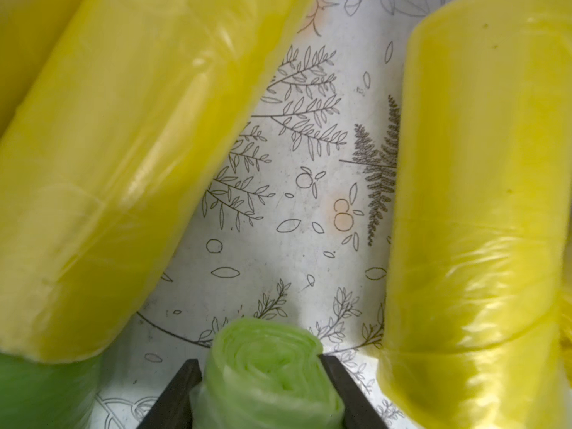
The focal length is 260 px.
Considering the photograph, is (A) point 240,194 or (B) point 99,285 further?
(A) point 240,194

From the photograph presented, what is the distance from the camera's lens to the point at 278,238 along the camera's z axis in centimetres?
11.1

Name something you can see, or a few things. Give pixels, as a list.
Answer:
- green roll (266, 392)

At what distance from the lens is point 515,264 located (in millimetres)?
85

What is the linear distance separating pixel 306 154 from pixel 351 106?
27 mm

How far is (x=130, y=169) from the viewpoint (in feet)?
0.187

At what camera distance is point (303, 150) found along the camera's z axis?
0.112m

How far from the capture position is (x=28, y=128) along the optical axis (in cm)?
5.5

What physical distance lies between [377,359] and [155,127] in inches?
5.04

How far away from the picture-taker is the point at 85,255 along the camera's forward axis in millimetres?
56

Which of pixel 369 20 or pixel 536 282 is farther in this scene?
pixel 369 20

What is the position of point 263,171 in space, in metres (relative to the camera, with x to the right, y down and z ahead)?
(-0.010, -0.017, 0.108)

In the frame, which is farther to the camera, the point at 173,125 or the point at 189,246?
the point at 189,246

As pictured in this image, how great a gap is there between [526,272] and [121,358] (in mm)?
141

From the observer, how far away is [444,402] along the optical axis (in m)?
0.087

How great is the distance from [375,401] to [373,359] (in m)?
0.019

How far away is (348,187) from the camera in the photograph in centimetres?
11.8

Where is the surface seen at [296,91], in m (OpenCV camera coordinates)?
(0.004, -0.047, 0.110)
